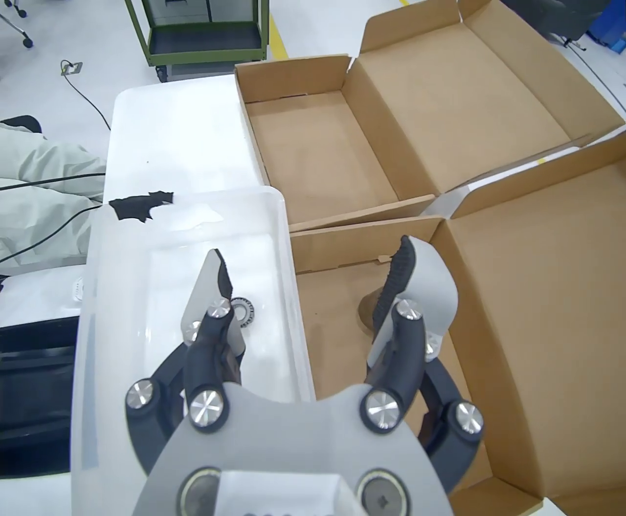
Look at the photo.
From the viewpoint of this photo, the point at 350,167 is 387 mm away.
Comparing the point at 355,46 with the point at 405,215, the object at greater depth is the point at 355,46.
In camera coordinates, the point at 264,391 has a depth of 266 mm.
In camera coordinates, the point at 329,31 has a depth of 1544 mm.
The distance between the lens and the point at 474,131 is 313 mm.
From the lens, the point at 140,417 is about 66 mm away.
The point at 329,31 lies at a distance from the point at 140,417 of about 2175 mm.
